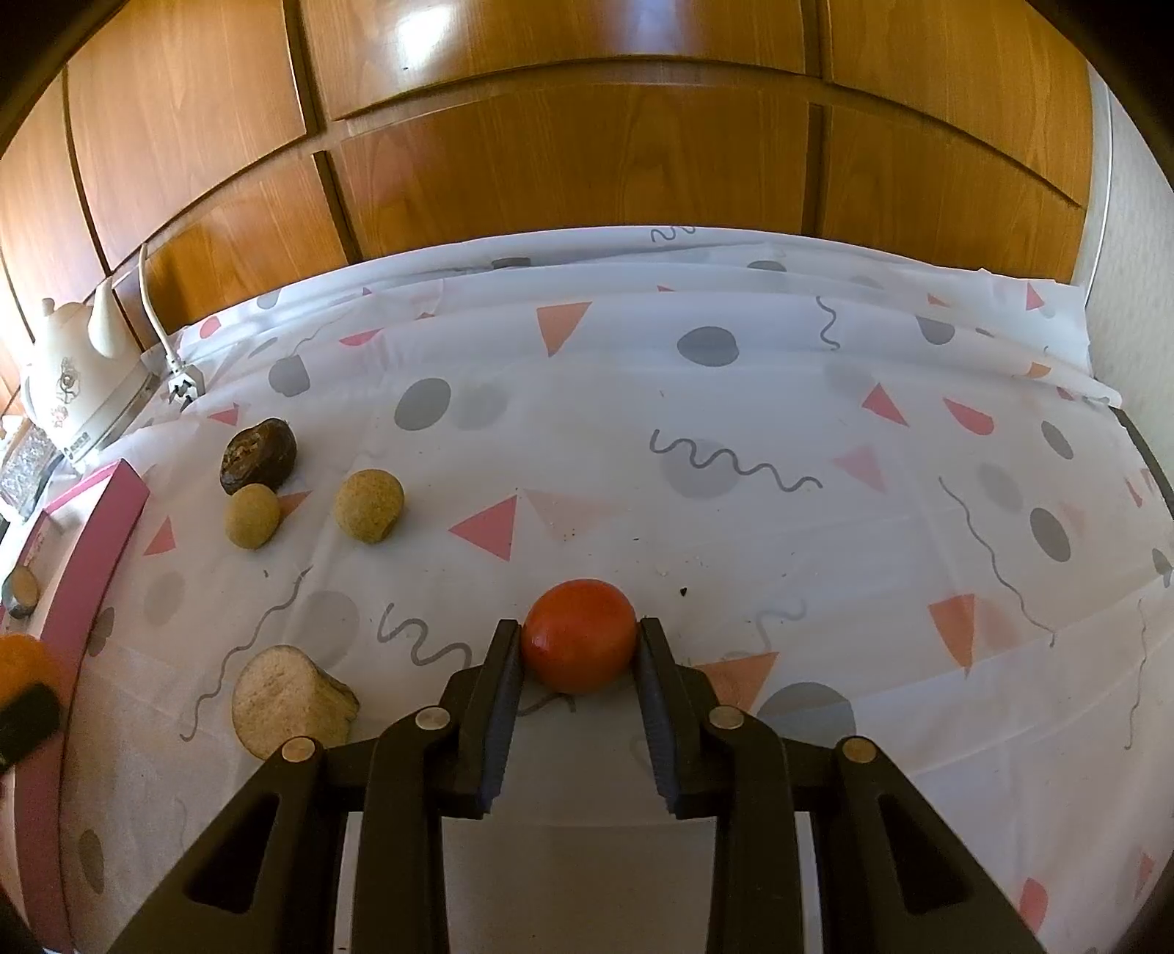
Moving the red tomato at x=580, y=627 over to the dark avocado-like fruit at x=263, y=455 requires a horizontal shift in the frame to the left.
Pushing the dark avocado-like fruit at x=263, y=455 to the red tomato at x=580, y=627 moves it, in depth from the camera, closer
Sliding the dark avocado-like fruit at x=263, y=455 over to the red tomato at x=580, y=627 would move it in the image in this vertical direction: down.
